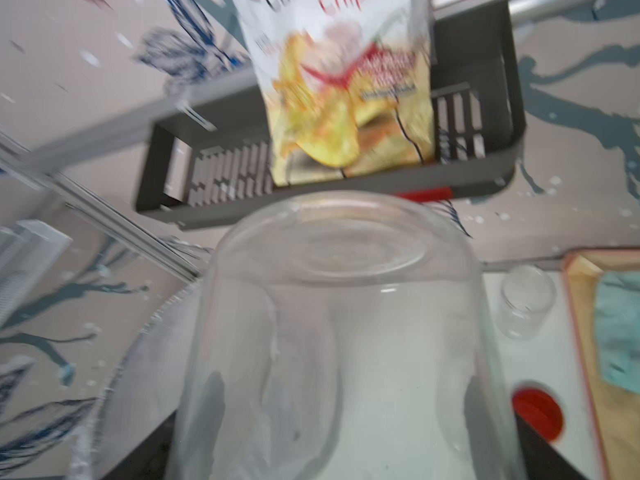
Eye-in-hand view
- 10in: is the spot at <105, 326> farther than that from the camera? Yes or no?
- Yes.
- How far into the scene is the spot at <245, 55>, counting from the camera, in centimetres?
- 35cm or so.
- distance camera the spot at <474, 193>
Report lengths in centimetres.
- It's 22cm away.
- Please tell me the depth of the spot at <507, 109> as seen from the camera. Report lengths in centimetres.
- 21cm.
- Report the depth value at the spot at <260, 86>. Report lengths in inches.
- The spot at <260, 86> sits about 11in away.
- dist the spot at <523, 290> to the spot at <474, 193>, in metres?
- About 0.22m apart.
